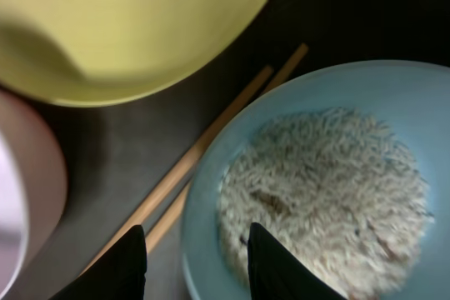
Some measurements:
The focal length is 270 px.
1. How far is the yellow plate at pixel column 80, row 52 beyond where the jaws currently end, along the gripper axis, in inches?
About 3.0 in
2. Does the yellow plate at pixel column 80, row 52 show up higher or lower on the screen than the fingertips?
Higher
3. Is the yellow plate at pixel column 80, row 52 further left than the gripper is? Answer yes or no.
Yes
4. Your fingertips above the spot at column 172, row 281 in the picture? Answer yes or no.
Yes
